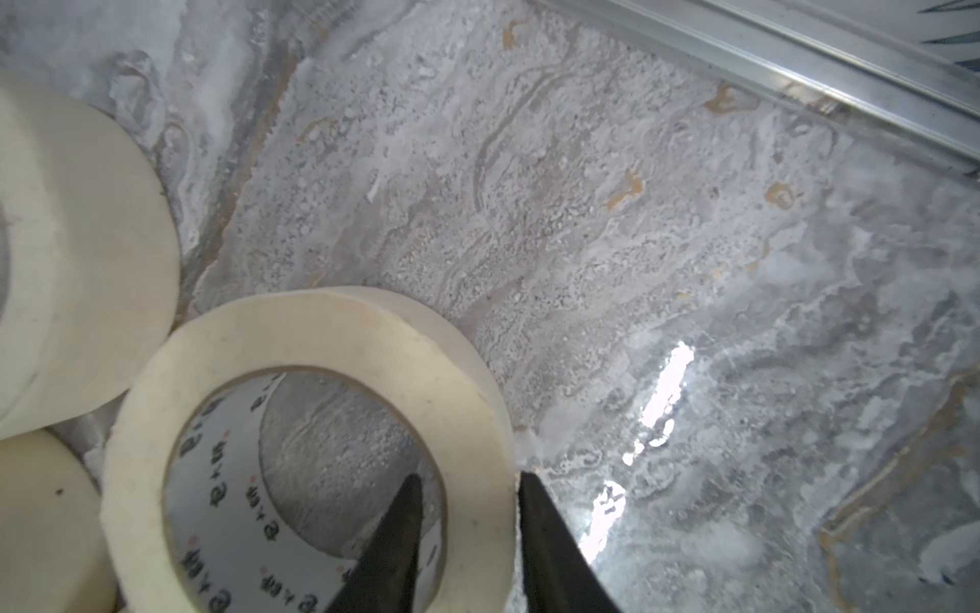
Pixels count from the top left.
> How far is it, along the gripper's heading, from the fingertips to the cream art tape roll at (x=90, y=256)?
3.4 centimeters.
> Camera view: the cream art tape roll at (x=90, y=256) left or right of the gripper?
Left.
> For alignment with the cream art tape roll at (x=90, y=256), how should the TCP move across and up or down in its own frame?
Left: 11.6 centimeters, up: 5.3 centimeters.
